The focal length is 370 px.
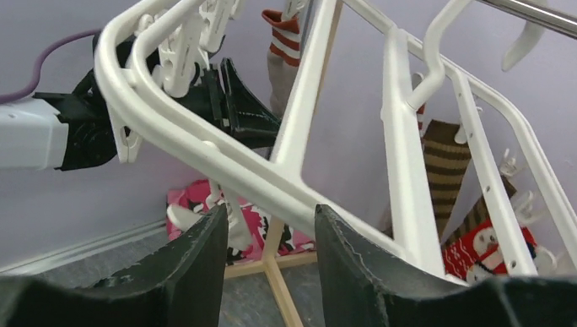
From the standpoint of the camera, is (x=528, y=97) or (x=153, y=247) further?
(x=153, y=247)

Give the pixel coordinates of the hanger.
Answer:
(206, 148)

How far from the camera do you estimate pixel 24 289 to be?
0.106 feet

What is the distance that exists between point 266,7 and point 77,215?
538 millimetres

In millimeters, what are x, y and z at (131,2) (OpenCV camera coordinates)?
(-234, -238, 533)

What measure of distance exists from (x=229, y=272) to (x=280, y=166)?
54.4cm

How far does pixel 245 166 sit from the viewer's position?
170mm

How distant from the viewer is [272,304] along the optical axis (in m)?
0.652

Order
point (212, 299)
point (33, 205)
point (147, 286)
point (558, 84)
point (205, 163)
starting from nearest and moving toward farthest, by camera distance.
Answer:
point (147, 286), point (212, 299), point (205, 163), point (558, 84), point (33, 205)

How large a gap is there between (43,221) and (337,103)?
600mm

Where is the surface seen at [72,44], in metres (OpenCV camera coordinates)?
(-0.313, -0.172, 0.516)

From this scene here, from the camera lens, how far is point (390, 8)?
0.601 metres

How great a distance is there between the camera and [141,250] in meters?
0.690

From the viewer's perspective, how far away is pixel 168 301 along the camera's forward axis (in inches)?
2.43

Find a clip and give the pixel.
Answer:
(191, 38)

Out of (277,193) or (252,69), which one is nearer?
(277,193)

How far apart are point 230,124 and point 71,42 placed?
29.2cm

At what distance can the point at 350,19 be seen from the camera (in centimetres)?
66.4

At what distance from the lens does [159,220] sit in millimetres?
764
